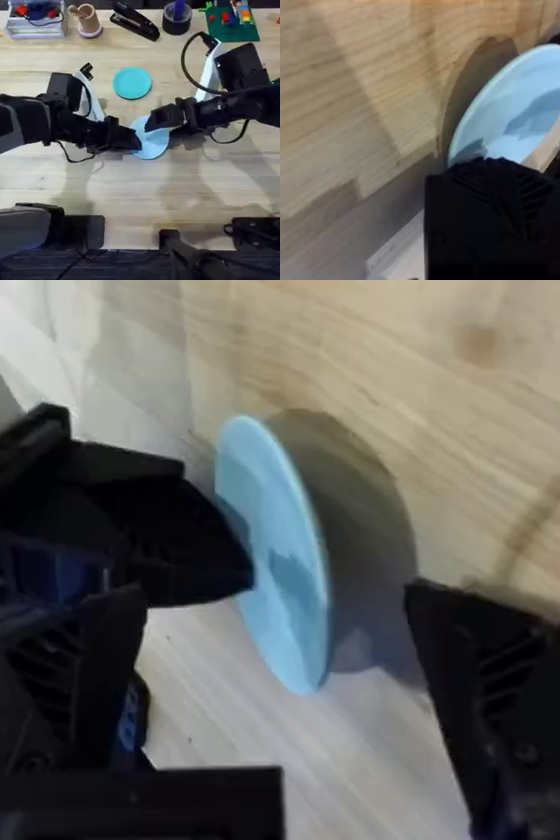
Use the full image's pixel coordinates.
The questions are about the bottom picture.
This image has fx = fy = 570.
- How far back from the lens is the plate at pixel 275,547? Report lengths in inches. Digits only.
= 9.3
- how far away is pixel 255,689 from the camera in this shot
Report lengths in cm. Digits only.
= 30.7
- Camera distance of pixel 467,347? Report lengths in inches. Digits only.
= 6.8
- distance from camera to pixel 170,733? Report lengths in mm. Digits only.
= 403
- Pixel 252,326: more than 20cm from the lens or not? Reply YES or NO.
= YES
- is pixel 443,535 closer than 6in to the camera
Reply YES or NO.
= NO
